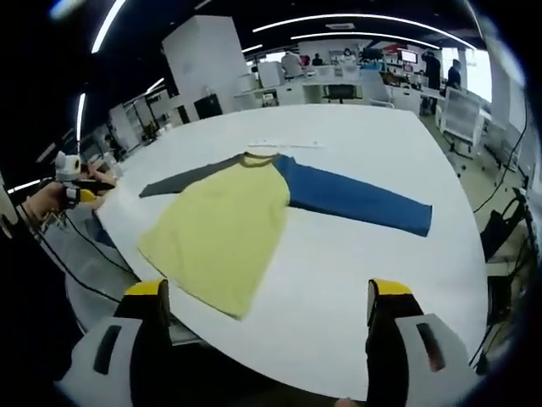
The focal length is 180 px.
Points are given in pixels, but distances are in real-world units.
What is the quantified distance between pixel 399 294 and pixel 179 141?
1.293 meters

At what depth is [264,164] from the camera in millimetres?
517

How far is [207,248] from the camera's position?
1.114ft

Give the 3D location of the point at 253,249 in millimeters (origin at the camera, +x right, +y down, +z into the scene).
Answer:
(-26, 82, 312)

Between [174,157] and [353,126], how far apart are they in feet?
2.874

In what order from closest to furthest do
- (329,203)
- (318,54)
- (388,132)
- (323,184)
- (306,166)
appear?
(329,203)
(323,184)
(306,166)
(388,132)
(318,54)

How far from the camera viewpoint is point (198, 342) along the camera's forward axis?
211 millimetres

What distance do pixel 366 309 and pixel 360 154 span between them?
1.359ft

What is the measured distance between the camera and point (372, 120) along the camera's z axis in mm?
633

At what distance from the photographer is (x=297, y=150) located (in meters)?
0.549

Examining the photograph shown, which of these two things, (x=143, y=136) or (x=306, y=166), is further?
(x=143, y=136)

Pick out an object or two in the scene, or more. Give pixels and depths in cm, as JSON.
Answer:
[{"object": "blue sleeve", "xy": [360, 199], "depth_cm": 33.5}, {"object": "grey sleeve", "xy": [182, 176], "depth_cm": 61.7}, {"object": "thin pale strip", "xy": [284, 144], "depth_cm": 60.3}]

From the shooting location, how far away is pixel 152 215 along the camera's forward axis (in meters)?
0.485

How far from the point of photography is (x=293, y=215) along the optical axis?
13.91 inches

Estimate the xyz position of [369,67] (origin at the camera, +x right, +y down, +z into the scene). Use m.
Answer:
(1.199, -1.610, 1.397)

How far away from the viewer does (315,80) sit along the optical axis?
199.7 cm

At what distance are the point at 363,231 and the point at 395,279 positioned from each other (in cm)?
10.6

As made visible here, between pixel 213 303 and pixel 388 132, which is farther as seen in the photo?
pixel 388 132
